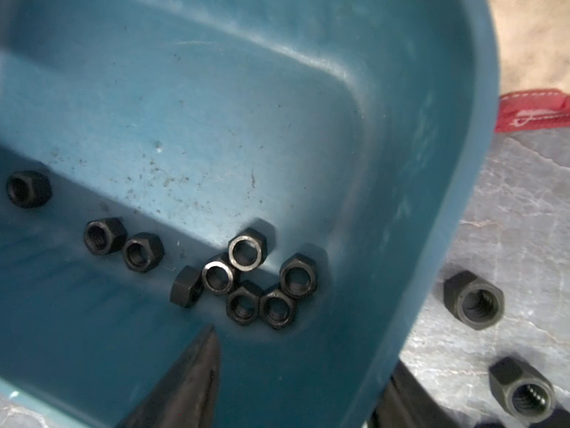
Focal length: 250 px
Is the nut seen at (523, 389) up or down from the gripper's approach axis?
Down
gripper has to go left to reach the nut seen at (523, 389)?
No
